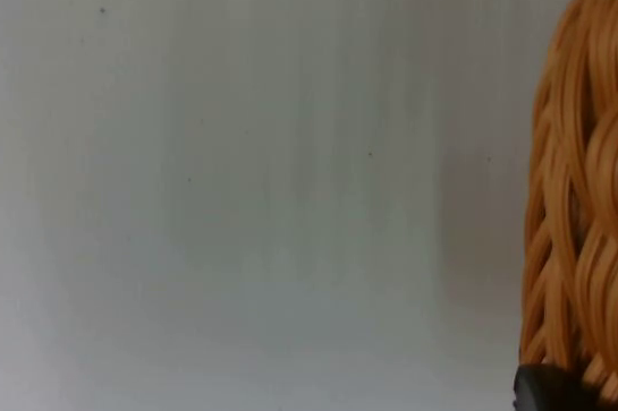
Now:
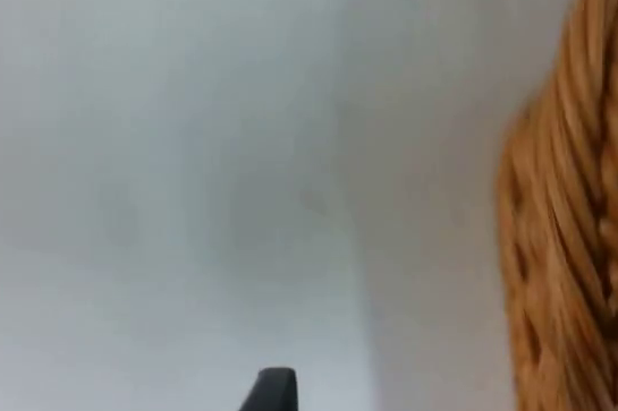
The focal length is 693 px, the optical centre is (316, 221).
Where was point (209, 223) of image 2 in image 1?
out of view
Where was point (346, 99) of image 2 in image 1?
out of view
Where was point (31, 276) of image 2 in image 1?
out of view
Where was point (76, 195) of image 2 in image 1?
out of view
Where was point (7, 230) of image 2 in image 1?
out of view
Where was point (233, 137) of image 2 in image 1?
out of view
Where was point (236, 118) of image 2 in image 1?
out of view
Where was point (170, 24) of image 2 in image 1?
out of view
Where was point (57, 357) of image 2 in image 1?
out of view
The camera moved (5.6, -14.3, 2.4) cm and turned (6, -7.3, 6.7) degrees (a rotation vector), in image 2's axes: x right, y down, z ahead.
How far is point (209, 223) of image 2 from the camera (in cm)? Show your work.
In image 1: out of view, so can't triangulate
Depth by eye ≈ 19.0 cm
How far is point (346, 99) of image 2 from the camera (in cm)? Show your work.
In image 1: out of view, so can't triangulate
Depth by eye ≈ 19.8 cm
